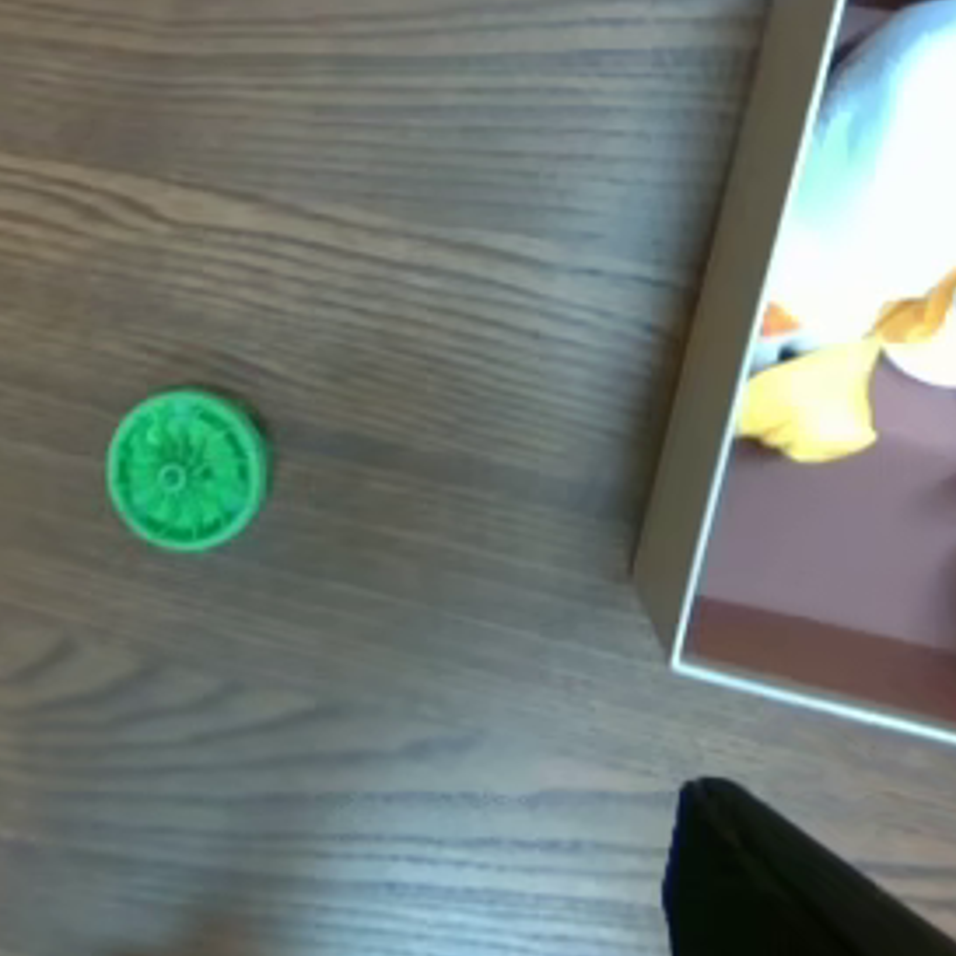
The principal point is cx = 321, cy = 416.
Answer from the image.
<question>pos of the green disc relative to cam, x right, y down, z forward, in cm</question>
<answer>(-4.2, 1.4, 36.0)</answer>
